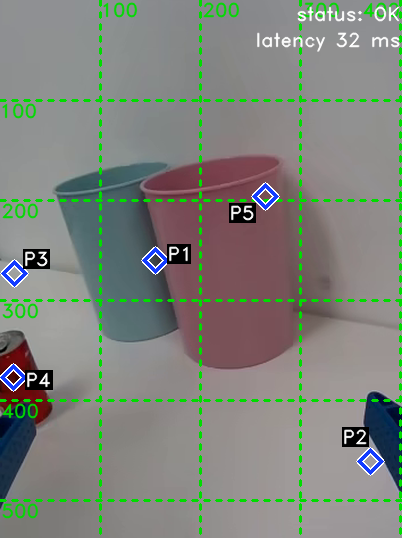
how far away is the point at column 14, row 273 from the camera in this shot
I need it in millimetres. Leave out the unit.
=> 1009
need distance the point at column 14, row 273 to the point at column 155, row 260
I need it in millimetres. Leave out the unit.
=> 549
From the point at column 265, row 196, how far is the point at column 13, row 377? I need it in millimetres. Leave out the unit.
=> 326
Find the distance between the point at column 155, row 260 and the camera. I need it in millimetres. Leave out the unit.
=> 596
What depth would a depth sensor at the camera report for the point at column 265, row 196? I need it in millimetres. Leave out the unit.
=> 469
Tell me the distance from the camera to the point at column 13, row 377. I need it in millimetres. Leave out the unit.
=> 465
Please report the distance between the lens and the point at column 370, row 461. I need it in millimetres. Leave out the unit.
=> 377
